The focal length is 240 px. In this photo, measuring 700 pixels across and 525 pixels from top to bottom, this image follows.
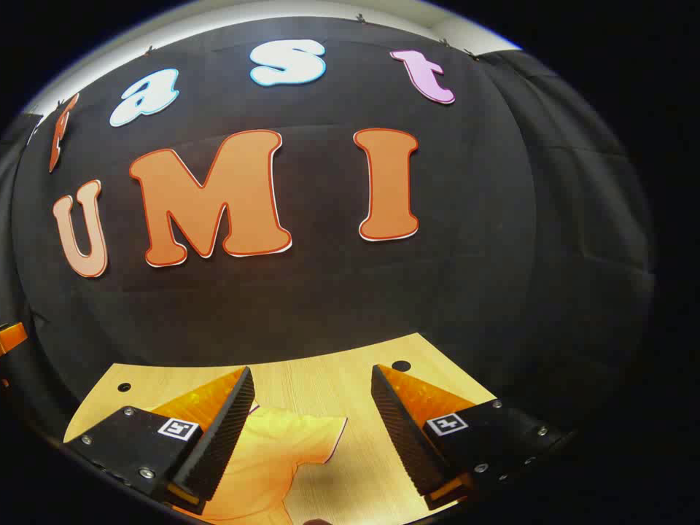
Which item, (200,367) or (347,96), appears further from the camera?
(200,367)

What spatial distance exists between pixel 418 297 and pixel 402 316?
78mm

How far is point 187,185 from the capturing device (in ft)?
1.276

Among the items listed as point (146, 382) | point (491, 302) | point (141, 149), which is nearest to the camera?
point (141, 149)

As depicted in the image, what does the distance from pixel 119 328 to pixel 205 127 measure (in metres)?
0.672

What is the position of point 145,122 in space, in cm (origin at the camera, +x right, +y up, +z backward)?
(-46.3, 40.6, -29.8)

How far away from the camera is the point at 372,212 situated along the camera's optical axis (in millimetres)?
533

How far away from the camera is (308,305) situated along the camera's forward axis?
569mm

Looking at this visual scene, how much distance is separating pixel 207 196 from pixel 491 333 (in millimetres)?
1045

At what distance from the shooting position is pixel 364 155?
0.492 meters

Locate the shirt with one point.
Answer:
(267,467)

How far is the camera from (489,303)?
0.758m

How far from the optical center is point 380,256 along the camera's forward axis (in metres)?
0.580

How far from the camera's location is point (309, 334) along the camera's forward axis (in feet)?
1.968

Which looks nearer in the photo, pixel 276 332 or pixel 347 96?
pixel 347 96

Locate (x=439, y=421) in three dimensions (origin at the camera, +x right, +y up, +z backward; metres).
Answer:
(0.042, -0.074, -0.072)

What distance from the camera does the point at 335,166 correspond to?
48.1 centimetres

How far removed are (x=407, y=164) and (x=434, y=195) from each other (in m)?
0.119
